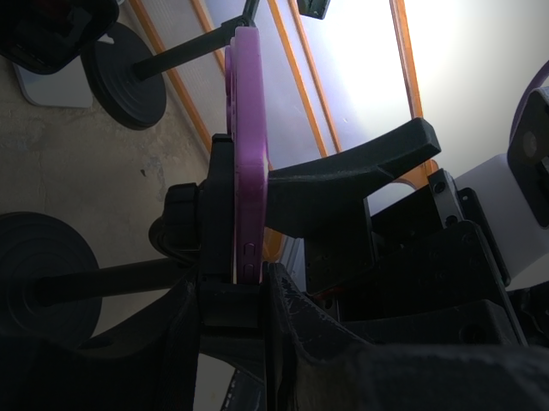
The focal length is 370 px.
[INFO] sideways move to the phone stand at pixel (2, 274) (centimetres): 15.1 to the left
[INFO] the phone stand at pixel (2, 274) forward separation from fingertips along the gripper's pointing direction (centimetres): 4.0
